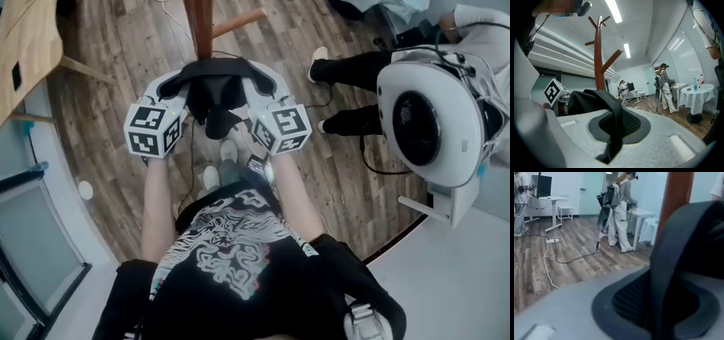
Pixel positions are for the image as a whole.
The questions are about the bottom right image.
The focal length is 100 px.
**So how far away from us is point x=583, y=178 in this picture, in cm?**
301.2 centimeters.

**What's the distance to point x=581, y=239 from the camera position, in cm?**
247.7 centimeters.

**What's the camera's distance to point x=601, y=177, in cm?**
329.3 centimeters.

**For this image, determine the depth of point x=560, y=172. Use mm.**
2528 millimeters.

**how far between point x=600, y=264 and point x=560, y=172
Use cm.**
312.8 centimeters.

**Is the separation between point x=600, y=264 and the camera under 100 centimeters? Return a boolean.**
False

